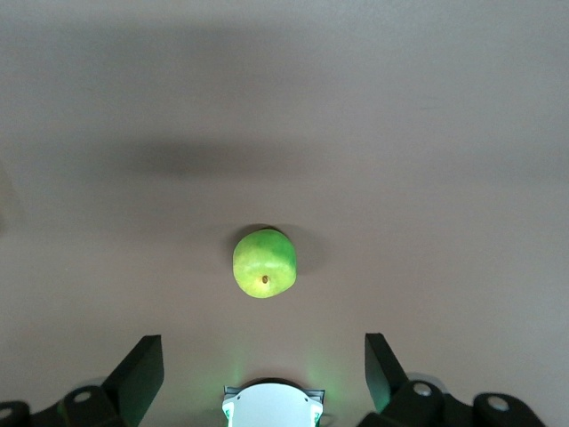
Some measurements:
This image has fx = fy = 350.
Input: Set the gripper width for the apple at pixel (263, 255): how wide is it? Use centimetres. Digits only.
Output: 7.3
